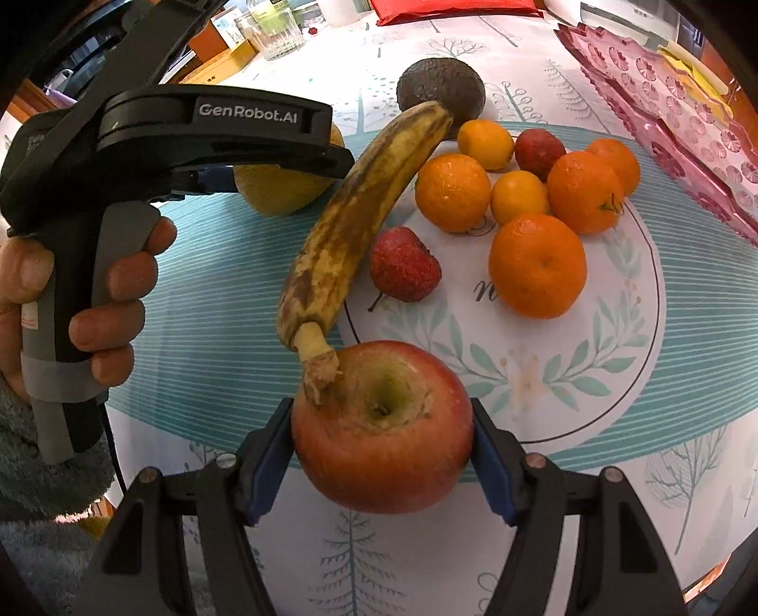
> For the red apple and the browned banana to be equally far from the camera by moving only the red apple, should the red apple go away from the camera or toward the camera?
away from the camera
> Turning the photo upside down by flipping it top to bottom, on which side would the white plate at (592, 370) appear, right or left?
right
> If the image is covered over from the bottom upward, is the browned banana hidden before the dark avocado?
yes
